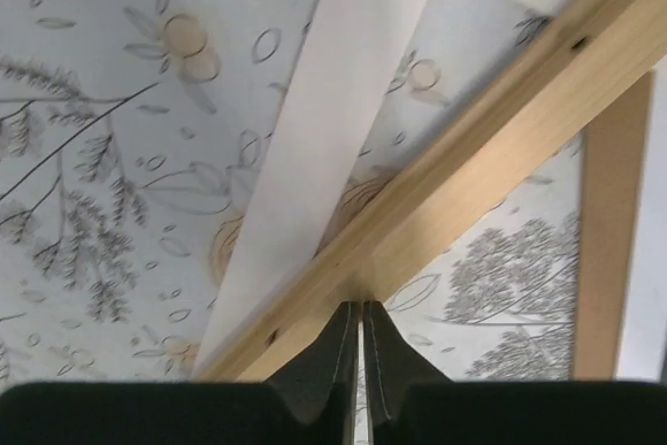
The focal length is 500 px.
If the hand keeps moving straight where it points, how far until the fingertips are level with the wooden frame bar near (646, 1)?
33 millimeters

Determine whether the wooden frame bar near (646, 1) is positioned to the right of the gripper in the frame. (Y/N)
Y

